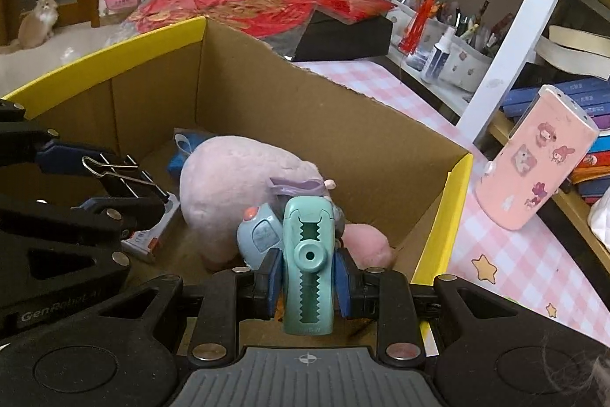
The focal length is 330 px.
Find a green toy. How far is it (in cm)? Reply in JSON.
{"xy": [308, 219], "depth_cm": 13.8}
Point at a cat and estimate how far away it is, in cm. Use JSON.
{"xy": [41, 24], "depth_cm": 153.3}
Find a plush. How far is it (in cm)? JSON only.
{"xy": [367, 245], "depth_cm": 20.6}
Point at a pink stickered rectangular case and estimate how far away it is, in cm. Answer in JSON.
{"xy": [554, 135], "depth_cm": 26.1}
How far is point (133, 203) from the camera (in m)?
0.14
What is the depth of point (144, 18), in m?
0.48
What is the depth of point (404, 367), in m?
0.05
